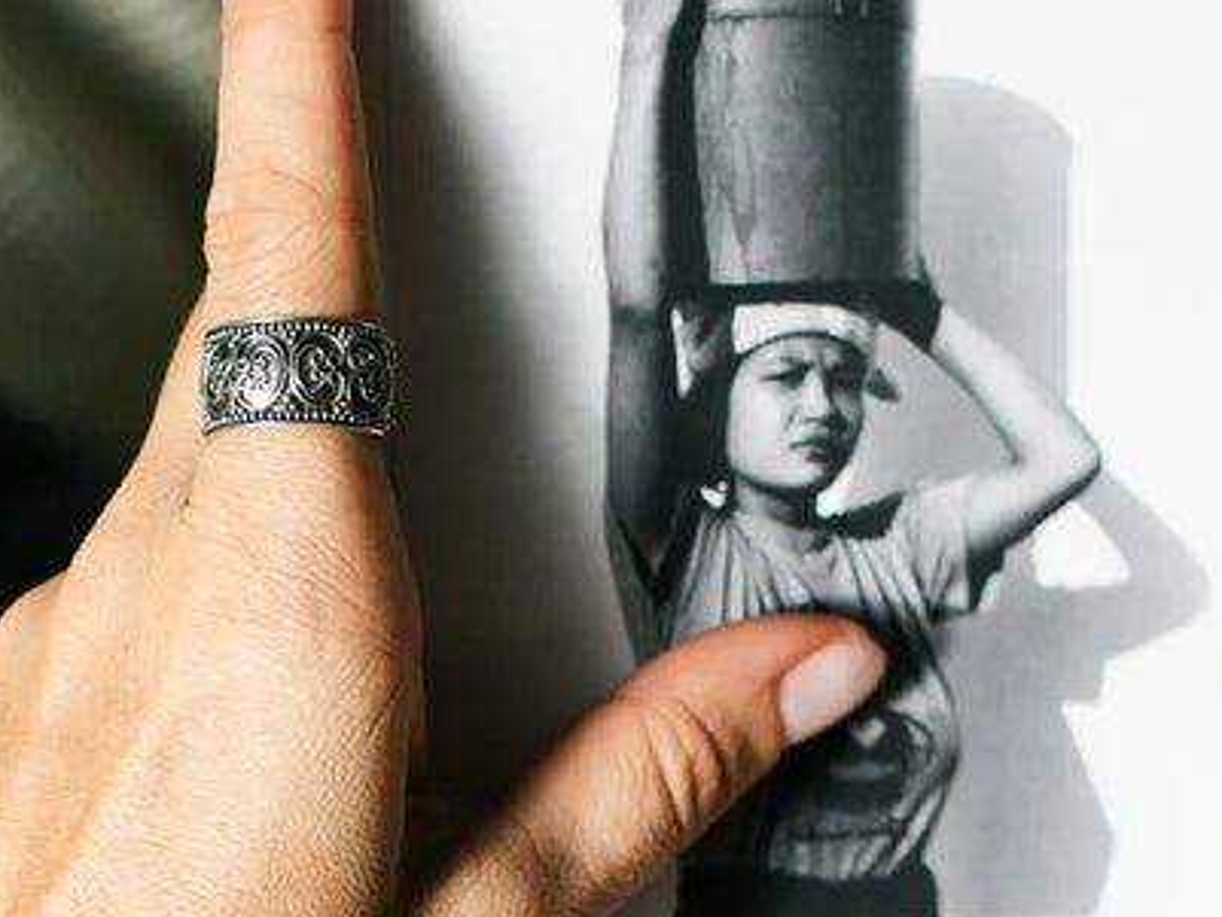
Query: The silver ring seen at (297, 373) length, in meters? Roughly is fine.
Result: I'd put the silver ring seen at (297, 373) at 0.02 m.
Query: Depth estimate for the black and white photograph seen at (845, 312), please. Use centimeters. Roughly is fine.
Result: Close to 40 cm.
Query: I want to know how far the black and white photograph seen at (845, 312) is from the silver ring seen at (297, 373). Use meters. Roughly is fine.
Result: About 0.07 m, straight-line.
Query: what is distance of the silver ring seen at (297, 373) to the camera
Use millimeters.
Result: Depth: 367 mm.
